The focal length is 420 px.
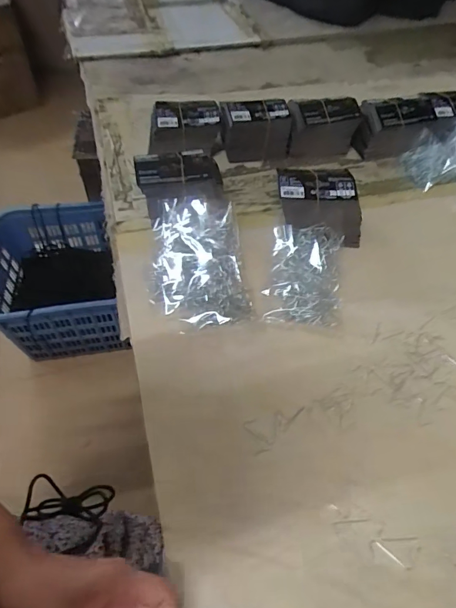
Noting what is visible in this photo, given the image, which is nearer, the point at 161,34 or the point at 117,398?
the point at 161,34

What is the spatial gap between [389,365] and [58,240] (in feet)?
3.710

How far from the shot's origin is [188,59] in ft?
3.055

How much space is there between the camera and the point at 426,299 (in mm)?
510

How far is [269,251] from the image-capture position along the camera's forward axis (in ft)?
1.779

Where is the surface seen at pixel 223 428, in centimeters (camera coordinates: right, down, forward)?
(-0.4, 11.9, 40.2)

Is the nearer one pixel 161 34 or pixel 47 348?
pixel 161 34

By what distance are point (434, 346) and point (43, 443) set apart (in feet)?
3.296

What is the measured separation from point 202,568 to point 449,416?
0.897 feet

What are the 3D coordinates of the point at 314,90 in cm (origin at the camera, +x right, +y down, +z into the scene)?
(18.2, -44.8, 88.3)

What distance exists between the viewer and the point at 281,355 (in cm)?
44.8

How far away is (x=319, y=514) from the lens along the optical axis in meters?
0.357

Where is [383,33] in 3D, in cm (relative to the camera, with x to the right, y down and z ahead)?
(37.9, -65.9, 102.2)

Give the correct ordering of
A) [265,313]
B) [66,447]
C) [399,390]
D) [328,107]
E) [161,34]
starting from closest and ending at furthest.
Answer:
[399,390], [265,313], [328,107], [161,34], [66,447]

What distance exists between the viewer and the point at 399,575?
332 mm

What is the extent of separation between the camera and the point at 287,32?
1014mm

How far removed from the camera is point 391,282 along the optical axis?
1.727 ft

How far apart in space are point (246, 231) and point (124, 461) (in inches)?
29.67

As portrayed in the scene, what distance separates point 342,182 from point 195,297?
0.776 feet

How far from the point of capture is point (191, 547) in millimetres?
339

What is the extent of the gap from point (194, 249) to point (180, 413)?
19.9 cm

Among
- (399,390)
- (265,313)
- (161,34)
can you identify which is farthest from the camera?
(161,34)

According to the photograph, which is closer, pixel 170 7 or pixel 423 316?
pixel 423 316
